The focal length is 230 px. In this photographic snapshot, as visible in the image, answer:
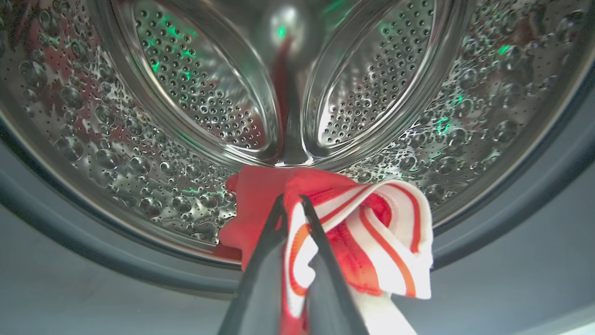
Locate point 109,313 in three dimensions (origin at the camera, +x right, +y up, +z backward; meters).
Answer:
(-0.104, -0.082, -0.121)

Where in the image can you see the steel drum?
(186, 93)

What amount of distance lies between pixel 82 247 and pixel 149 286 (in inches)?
1.84

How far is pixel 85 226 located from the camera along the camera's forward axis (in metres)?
0.138

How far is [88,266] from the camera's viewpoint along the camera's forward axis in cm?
12.7

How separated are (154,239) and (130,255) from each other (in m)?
0.017

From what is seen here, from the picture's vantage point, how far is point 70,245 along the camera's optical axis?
0.410 feet

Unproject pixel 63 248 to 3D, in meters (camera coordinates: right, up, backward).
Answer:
(-0.131, -0.047, -0.121)

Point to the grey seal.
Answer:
(511, 223)

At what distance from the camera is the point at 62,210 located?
129 mm

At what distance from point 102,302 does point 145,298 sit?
23 mm

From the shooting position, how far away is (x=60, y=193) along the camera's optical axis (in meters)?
0.134

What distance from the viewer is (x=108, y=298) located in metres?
0.125

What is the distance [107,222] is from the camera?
14.9 cm

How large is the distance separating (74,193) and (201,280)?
10.1 centimetres

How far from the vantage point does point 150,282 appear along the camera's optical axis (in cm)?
14.7
